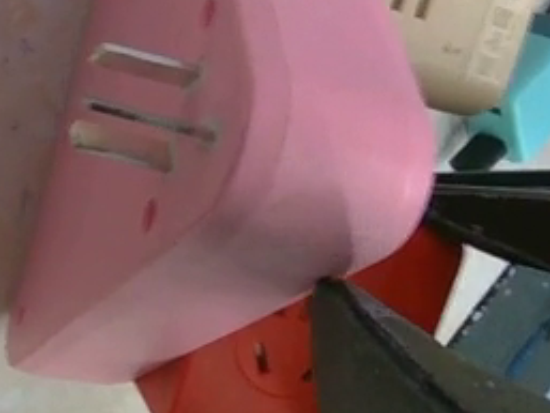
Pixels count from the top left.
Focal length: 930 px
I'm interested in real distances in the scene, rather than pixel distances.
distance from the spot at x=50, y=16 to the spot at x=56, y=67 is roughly 0.013 metres
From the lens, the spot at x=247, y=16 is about 0.135 metres away.
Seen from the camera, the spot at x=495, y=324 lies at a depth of 0.479 metres.
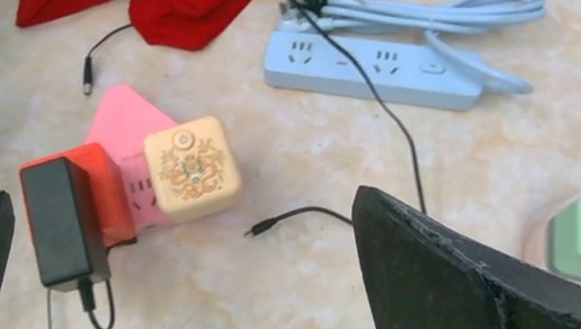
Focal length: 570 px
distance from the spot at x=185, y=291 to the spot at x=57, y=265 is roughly 0.134 metres
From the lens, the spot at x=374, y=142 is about 0.477 metres away.
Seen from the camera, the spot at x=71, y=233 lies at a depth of 0.306 metres.
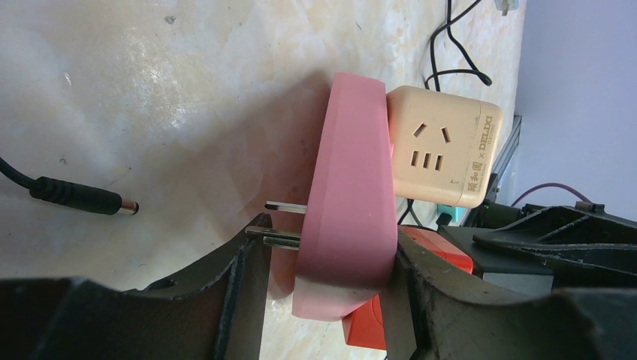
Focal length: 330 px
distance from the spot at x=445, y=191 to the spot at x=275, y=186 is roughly 0.093 metres
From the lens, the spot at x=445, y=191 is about 0.170 metres away.
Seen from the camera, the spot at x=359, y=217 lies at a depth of 0.108 metres.
